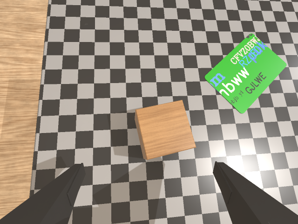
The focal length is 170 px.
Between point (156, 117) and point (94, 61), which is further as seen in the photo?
point (94, 61)

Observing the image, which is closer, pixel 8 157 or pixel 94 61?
pixel 94 61

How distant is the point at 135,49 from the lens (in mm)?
175

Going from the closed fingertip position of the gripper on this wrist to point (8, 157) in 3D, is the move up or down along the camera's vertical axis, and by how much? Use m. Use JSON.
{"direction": "down", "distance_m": 0.193}

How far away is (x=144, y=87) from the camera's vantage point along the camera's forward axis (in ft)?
0.544

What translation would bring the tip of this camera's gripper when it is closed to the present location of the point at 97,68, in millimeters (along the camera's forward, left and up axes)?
(56, 51, 79)

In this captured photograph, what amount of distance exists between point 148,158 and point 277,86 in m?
0.165

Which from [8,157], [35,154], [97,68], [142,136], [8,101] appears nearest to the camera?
[142,136]

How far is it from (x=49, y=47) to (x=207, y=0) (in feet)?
0.610

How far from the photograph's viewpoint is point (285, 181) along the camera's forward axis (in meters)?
0.157

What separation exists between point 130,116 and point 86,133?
4.2 cm

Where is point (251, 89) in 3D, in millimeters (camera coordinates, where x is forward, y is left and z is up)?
(176, -108, 23)

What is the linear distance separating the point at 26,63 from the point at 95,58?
108.0 centimetres

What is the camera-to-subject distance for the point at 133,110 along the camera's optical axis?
159mm

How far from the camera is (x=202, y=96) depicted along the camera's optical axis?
0.170 metres

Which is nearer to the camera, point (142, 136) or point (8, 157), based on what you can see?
point (142, 136)

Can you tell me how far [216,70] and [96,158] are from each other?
14.8 centimetres

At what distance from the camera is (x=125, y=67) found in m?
0.169

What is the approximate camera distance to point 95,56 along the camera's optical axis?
16.9cm

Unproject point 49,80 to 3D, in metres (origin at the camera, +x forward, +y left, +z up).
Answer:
(0.158, 0.094, 0.029)

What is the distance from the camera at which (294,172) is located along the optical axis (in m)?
0.160

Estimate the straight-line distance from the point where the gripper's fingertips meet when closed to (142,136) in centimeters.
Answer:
2.1

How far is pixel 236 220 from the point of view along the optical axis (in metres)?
0.084

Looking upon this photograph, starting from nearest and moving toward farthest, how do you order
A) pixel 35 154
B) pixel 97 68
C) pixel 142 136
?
pixel 142 136 < pixel 35 154 < pixel 97 68

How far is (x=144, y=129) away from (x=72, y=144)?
0.071 metres

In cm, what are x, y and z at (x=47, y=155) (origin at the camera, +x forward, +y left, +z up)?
(14.2, 8.6, -3.7)
